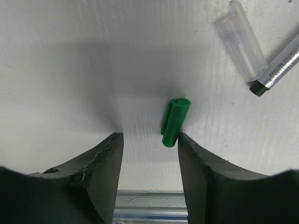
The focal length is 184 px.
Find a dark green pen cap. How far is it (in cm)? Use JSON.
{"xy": [175, 120], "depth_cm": 13.3}
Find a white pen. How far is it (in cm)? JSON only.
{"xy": [280, 65], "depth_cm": 10.5}
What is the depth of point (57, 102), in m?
0.142
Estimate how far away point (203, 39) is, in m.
0.108
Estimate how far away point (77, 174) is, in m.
0.064
